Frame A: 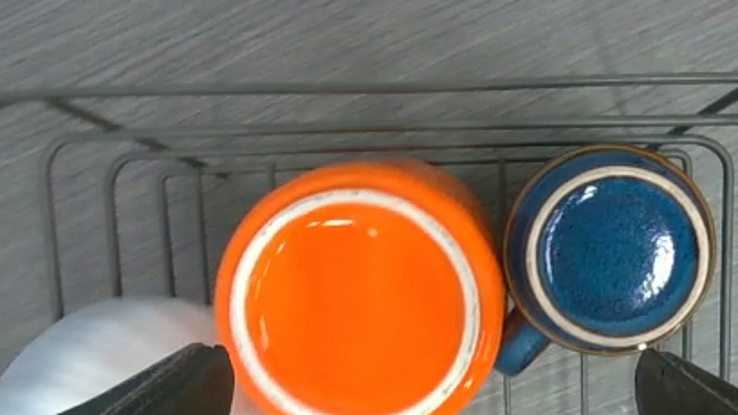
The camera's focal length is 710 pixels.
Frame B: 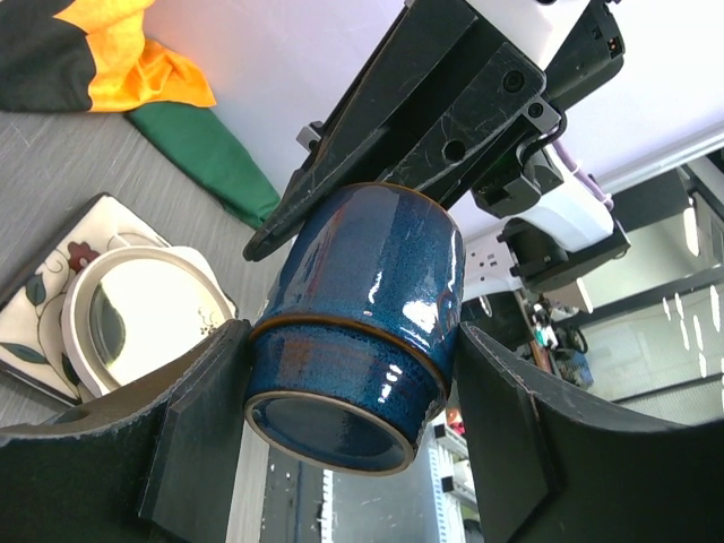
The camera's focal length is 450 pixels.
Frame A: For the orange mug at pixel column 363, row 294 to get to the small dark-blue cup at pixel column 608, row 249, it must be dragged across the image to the right.
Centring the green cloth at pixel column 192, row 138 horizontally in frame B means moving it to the right.
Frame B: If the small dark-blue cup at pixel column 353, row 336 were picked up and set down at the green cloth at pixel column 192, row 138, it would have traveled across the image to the left.
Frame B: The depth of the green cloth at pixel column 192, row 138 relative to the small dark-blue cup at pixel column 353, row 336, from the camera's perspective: farther.
